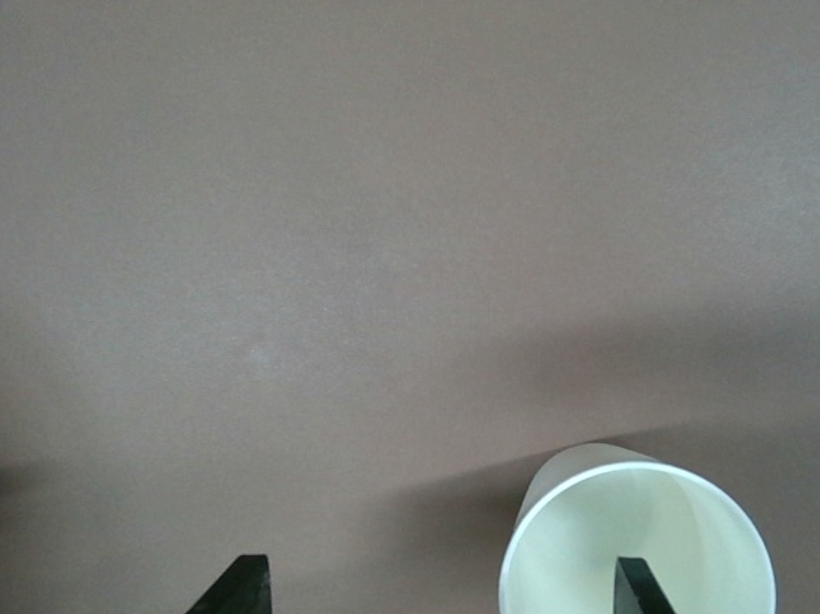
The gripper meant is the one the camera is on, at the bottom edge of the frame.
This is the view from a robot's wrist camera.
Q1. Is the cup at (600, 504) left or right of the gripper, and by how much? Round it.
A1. Right 6cm

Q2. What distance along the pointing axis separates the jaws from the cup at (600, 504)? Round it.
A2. 8cm

